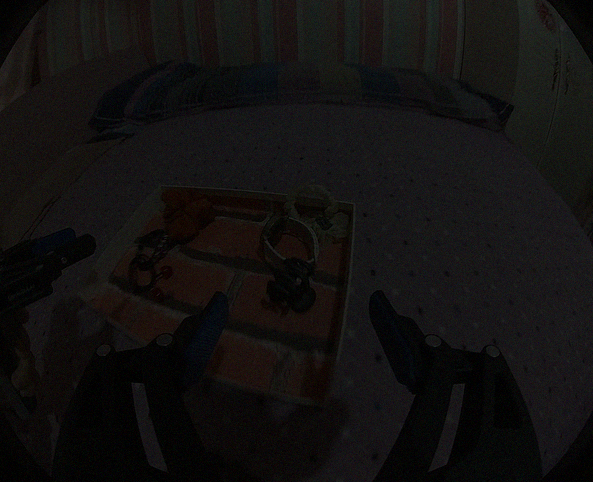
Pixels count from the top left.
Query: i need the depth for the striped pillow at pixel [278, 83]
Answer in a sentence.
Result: The distance between the camera and the striped pillow at pixel [278, 83] comes out to 75.2 centimeters.
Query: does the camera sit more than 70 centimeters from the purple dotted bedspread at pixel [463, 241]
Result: no
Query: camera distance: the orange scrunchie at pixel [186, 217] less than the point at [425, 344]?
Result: no
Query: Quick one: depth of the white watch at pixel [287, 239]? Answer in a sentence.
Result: The z-distance from the camera to the white watch at pixel [287, 239] is 29.5 centimeters.
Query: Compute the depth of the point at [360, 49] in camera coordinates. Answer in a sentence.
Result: The z-distance from the camera to the point at [360, 49] is 103.5 centimeters.
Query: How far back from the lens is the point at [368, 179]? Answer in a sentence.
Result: The point at [368, 179] appears at a camera distance of 38.8 centimeters.
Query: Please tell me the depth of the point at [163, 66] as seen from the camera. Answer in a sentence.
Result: The distance from the camera to the point at [163, 66] is 99.8 centimeters.
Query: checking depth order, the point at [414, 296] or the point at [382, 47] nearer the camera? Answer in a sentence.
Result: For the point at [414, 296] versus the point at [382, 47], closer to the camera is the point at [414, 296].
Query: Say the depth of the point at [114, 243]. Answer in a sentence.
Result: The depth of the point at [114, 243] is 26.5 centimeters.
